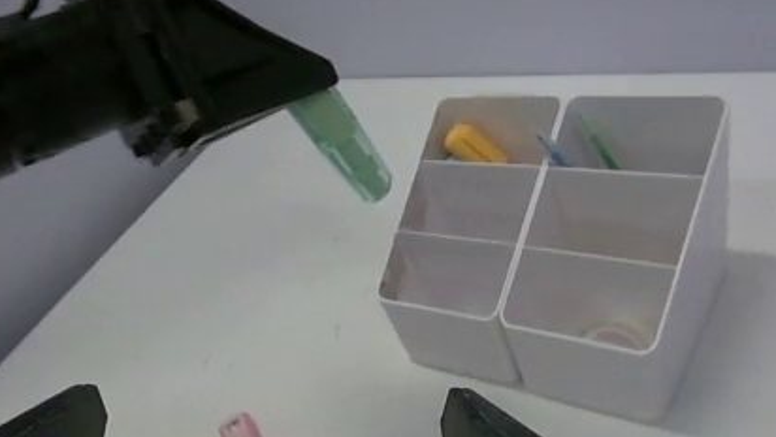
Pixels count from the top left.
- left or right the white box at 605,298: right
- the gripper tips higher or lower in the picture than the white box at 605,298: lower
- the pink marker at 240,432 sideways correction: 0.04 m left
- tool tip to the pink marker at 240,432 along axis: 0.21 m
